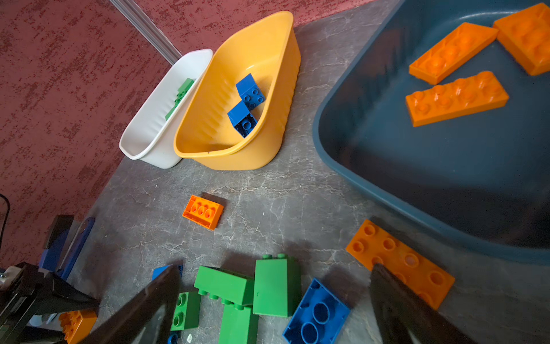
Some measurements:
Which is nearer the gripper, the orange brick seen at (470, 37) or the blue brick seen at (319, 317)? the blue brick
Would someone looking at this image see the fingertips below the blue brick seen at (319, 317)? no
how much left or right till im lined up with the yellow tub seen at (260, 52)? left 0.016 m
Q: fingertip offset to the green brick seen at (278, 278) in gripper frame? right 0.007 m, down 0.063 m, forward 0.043 m
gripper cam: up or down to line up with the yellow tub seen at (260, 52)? up
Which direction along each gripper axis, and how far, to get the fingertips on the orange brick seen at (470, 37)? right 0.198 m, up 0.108 m, forward 0.158 m
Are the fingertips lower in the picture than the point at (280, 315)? no
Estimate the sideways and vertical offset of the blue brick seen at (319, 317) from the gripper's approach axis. right 0.038 m, down 0.073 m
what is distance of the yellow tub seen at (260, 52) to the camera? about 0.362 m
